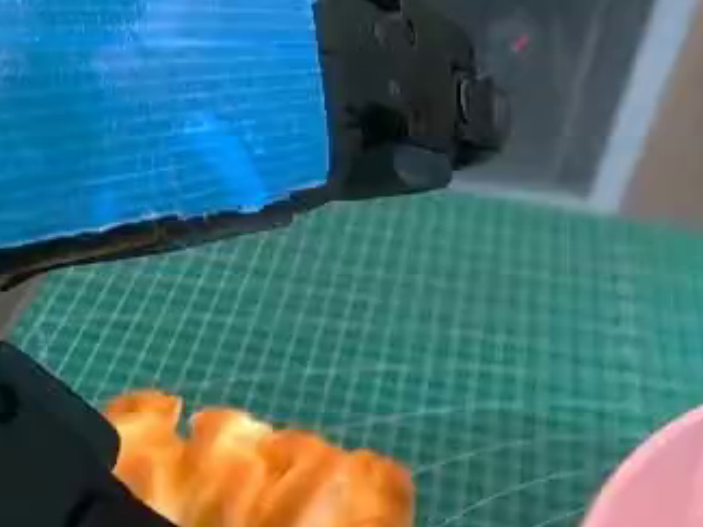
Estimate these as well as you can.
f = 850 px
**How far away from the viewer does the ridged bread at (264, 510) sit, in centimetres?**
24.9 centimeters

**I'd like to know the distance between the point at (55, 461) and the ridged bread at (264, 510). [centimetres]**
17.2 centimeters

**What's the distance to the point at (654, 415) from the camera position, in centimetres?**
34.7 centimeters

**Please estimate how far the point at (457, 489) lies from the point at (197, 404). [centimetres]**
10.6 centimeters

